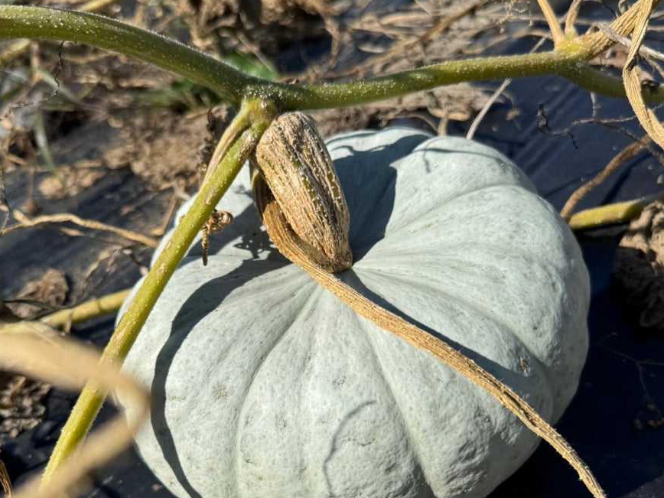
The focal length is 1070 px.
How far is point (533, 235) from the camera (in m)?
0.620
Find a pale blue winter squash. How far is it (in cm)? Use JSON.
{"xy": [348, 379], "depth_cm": 58.0}
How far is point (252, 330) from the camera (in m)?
0.607
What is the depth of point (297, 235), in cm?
61.7
